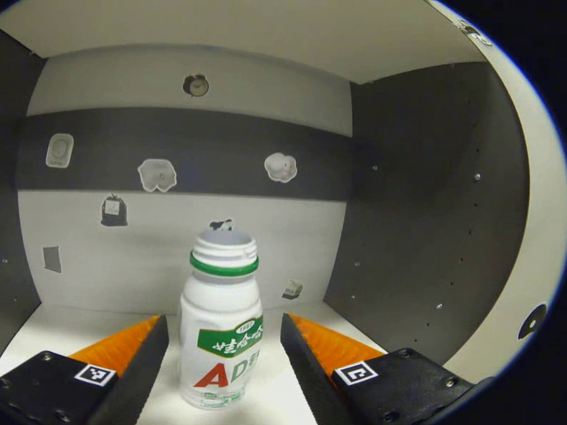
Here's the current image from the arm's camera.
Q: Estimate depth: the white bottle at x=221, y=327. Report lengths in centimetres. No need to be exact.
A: 10 centimetres
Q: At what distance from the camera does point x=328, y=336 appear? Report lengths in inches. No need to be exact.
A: 5 inches
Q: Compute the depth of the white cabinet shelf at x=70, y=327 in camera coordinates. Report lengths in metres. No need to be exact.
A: 0.17 metres
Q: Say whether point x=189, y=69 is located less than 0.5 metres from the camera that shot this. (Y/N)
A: Y
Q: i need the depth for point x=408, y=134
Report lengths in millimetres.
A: 255 millimetres
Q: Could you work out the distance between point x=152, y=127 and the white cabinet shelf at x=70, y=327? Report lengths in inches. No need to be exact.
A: 13 inches
